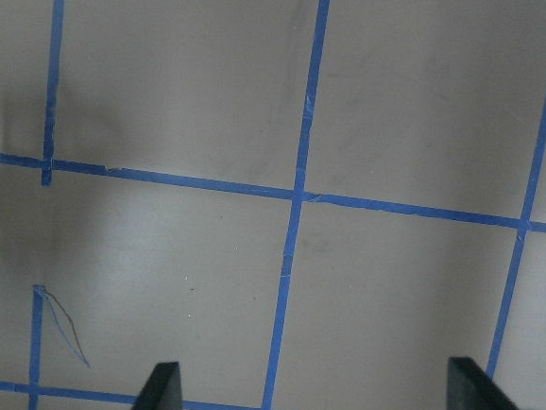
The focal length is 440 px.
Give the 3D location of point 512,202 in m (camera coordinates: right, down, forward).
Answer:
(0.247, -0.002, 0.450)

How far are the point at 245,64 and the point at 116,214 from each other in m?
0.194

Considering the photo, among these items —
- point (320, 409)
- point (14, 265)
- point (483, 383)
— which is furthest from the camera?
point (320, 409)

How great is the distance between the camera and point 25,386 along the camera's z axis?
0.462 m

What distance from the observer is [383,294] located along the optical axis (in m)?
0.460

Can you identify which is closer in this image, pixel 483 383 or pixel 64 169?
pixel 483 383

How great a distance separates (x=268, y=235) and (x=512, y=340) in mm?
291

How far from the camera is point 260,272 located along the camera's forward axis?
1.484ft

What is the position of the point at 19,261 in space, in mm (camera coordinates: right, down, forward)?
(-255, 57, 443)

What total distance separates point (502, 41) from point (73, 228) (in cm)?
46.1

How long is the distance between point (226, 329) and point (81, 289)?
0.501ft

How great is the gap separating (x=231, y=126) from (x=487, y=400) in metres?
0.354

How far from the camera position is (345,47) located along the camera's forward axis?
0.423 m

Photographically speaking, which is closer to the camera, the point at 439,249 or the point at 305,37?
the point at 305,37

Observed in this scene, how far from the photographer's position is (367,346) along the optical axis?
46.8cm

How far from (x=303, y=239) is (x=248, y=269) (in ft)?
0.211

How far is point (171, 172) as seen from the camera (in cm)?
43.5

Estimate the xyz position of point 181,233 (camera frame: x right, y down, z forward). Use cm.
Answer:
(-9.2, 2.9, 44.4)

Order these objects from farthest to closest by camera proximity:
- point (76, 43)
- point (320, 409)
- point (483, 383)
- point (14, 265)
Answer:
1. point (320, 409)
2. point (14, 265)
3. point (76, 43)
4. point (483, 383)

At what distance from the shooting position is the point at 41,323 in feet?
1.485

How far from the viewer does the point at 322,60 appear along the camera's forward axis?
0.424 m

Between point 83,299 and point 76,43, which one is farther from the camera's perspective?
point 83,299

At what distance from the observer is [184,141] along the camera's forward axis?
43.1 cm
